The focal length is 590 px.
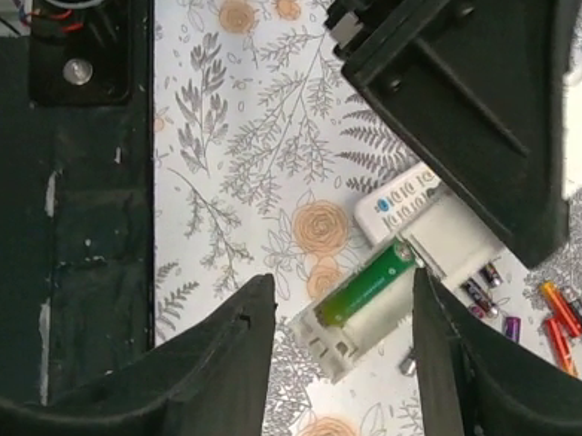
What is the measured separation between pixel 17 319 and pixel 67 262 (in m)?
0.047

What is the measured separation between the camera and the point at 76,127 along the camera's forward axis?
427 millimetres

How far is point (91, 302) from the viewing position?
0.399 m

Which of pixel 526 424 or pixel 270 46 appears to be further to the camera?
pixel 270 46

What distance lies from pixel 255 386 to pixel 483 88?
0.359 feet

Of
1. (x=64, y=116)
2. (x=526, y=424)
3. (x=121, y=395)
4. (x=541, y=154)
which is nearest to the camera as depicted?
(x=526, y=424)

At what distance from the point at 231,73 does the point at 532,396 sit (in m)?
0.395

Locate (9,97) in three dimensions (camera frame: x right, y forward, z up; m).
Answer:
(-0.197, 0.430, 0.085)

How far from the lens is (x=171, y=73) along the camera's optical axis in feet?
1.430

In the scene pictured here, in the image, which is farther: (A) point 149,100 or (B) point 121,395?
(A) point 149,100

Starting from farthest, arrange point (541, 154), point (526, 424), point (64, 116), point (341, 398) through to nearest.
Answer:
point (64, 116) > point (341, 398) > point (541, 154) > point (526, 424)

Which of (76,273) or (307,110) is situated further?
(307,110)

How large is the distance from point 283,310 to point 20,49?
0.267 metres

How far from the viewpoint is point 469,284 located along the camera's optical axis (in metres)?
0.397

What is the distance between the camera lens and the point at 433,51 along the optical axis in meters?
0.167

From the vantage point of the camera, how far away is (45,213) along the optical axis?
41.2 cm

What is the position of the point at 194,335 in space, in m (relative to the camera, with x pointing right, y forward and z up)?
(-0.017, 0.104, -0.020)

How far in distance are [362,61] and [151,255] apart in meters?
0.274

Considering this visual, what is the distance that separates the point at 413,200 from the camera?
0.394 metres

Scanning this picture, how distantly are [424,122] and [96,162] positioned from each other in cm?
30.1

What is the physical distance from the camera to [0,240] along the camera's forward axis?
40.7cm

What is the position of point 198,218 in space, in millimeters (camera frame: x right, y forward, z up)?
(-63, 412, 0)

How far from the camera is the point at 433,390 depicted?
11.1 centimetres
